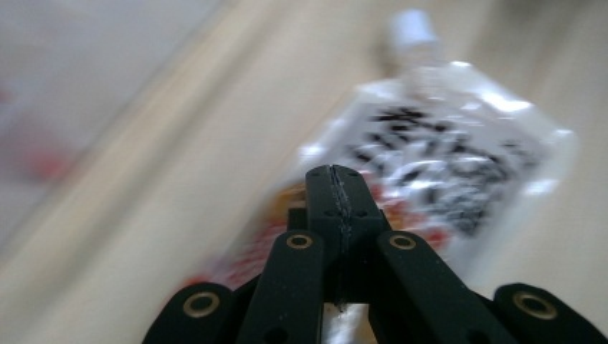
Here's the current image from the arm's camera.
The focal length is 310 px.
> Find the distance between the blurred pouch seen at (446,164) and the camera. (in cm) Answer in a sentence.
The blurred pouch seen at (446,164) sits about 14.0 cm away.
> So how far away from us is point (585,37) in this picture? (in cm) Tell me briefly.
16.5 cm.
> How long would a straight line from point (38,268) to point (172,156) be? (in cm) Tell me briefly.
Approximately 6.7 cm.
